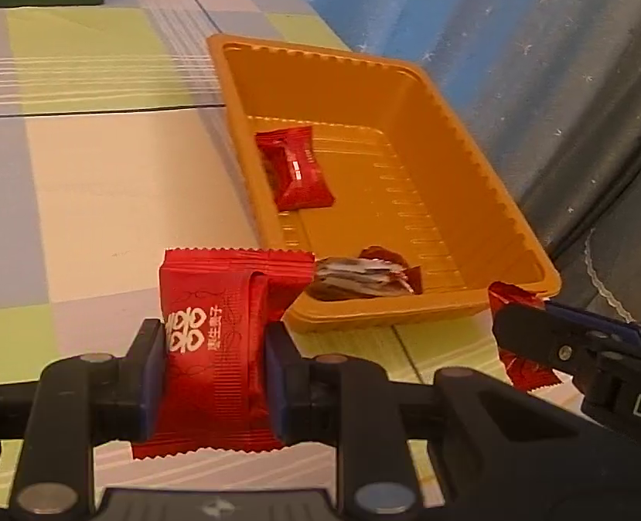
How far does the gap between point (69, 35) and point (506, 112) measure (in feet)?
3.22

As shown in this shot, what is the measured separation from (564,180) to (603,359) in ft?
4.45

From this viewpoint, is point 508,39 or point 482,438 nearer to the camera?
point 482,438

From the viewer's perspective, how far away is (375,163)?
51.8 cm

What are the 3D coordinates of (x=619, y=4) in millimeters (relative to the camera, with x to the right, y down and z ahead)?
(616, -473, 954)

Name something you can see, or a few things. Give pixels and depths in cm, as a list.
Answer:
- dark wrapped candy (355,280): 32.5 cm
- red snack packet (213,322): 13.4 cm
- orange tray (464,161): 46.9 cm

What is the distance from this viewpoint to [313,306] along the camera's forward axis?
30.2cm

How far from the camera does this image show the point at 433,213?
491 millimetres

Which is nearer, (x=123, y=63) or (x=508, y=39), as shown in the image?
(x=123, y=63)

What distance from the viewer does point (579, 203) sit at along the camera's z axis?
136.9cm

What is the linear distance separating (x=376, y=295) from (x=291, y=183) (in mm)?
129

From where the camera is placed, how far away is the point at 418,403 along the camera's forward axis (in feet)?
0.34

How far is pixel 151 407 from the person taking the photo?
0.327 feet

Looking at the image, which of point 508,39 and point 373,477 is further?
point 508,39

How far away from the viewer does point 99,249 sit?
352 mm

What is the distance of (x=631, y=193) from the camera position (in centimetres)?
124.5

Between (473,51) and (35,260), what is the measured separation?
3.311 feet

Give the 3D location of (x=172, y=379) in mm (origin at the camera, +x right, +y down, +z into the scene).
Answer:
(-33, 28, 129)
